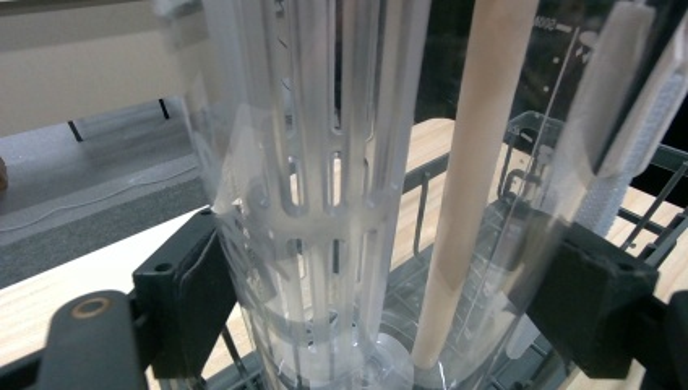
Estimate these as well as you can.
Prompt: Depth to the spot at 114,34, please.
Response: ~43.8 inches.

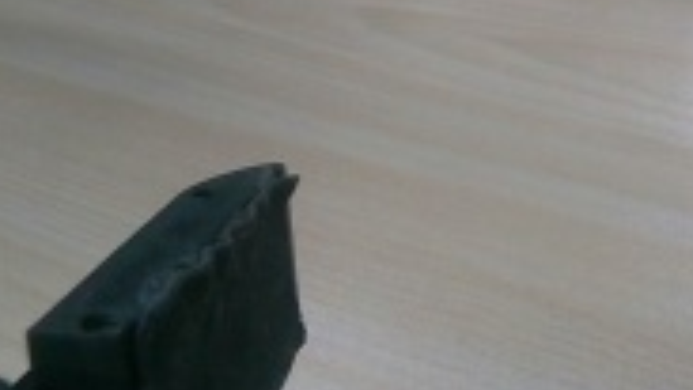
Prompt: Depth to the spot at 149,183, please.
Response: ~9.1 inches.

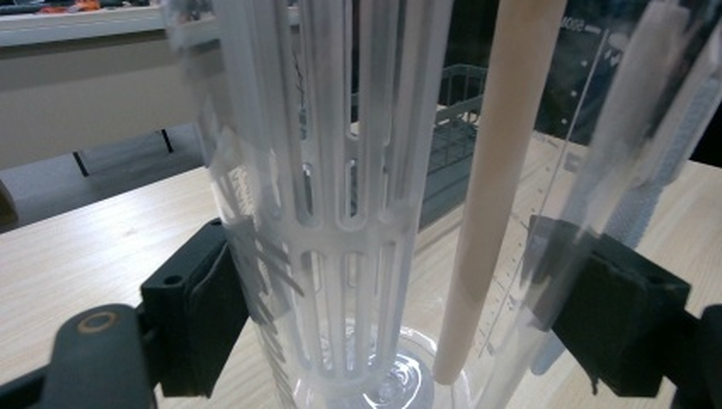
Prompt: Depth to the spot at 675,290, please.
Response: ~2.5 inches.

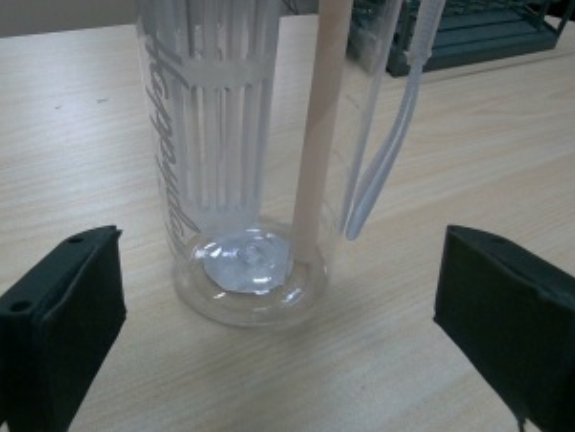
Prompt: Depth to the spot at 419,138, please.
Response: ~12.2 inches.

